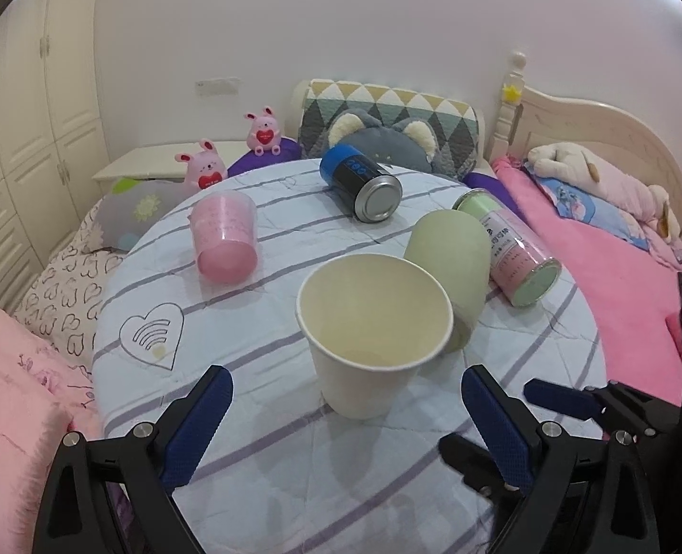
Range to the spot at pixel [244, 64], in centimeters?
100.0cm

Quick sanity check: the spot at pixel [168, 134] more than 200cm out from the camera?
no

Range to the spot at pixel [245, 134], in centimeters?
124.7cm

In this picture, how far from the camera is the spot at pixel [151, 113], in centimeters?
117.9cm

In this picture, how far from the camera is the spot at pixel [235, 281], in centimeters?
24.5cm

Could you tell me how far apart the spot at pixel [151, 113] and the spot at pixel [168, 134] really are, in centimeters?
17.6cm

Estimate the camera's range to the spot at pixel [539, 206]. Give it in centimeters.
79.4cm

In this photo, does the spot at pixel [389, 138] lie less than 40cm from the point the shot was taken from?
no

